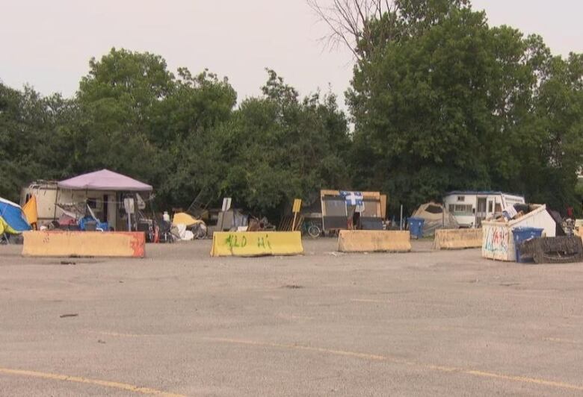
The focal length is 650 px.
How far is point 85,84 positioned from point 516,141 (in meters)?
35.8

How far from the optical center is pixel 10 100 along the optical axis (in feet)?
118

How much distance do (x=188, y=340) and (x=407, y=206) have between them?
119 feet

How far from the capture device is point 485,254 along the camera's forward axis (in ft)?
78.6

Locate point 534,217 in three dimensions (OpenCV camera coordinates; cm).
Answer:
(929, 73, 2502)

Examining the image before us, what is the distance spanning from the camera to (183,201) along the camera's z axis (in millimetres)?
41219

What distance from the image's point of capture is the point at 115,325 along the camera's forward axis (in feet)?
32.9

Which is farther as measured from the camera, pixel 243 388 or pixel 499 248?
pixel 499 248

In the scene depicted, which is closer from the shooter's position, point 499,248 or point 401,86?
point 499,248

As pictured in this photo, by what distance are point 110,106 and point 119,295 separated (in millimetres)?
29624

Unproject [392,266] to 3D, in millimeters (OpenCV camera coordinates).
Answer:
(3198, 2159, 20625)

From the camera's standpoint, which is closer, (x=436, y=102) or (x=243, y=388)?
(x=243, y=388)

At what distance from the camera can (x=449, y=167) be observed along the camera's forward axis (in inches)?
1688

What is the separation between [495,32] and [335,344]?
42.0m

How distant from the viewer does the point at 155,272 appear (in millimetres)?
18062

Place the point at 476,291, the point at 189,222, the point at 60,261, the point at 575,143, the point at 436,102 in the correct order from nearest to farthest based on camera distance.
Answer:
the point at 476,291
the point at 60,261
the point at 189,222
the point at 436,102
the point at 575,143

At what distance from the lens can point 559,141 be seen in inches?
2117

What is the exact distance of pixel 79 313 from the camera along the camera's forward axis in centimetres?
1122

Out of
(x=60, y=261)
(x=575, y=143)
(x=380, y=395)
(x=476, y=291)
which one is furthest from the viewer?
(x=575, y=143)

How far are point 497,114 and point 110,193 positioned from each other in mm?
28500

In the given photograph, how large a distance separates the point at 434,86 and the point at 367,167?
729cm

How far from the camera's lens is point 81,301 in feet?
41.2

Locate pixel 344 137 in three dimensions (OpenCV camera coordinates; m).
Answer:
(3.66, -4.23, 45.41)
